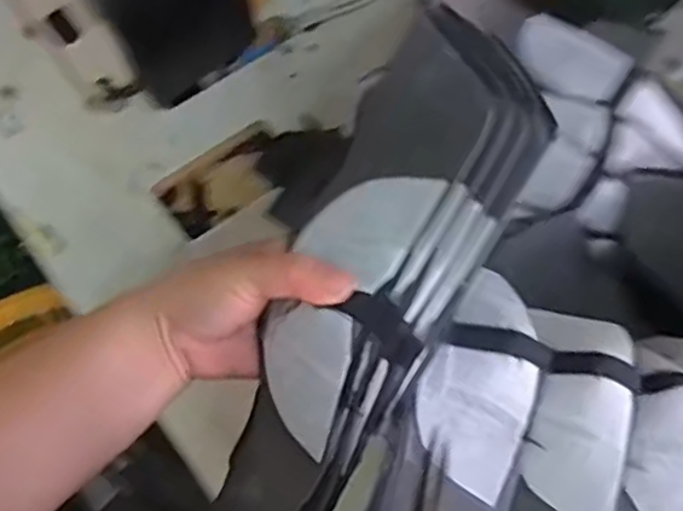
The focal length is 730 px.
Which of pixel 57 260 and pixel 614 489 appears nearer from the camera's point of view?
pixel 614 489

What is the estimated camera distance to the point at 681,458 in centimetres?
38.4

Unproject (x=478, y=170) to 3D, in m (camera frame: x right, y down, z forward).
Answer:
(0.068, -0.043, 0.377)

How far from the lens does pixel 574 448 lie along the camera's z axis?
37.5 cm

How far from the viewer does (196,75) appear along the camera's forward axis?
0.729 m

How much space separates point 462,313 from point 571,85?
0.244 m

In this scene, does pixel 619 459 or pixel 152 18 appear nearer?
pixel 619 459

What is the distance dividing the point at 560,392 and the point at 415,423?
7.8 cm

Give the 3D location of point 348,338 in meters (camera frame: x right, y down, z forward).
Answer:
(0.003, 0.039, 0.344)

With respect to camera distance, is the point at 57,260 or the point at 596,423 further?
the point at 57,260

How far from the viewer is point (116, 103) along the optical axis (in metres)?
0.727

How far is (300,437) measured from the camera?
371 mm

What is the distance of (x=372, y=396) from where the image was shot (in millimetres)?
355

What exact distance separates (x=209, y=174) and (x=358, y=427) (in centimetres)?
41.5

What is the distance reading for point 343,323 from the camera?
1.126 feet

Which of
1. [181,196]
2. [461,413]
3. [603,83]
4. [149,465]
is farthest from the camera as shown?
[149,465]

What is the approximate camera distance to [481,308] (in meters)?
0.379

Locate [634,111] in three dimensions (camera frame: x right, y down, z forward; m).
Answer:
(0.203, -0.100, 0.532)

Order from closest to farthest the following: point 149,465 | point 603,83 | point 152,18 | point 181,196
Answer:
1. point 603,83
2. point 152,18
3. point 181,196
4. point 149,465

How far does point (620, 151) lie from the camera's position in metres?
0.511

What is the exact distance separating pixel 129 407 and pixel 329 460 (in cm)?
10.7

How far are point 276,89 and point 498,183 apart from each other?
411 mm

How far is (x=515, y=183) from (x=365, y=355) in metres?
0.118
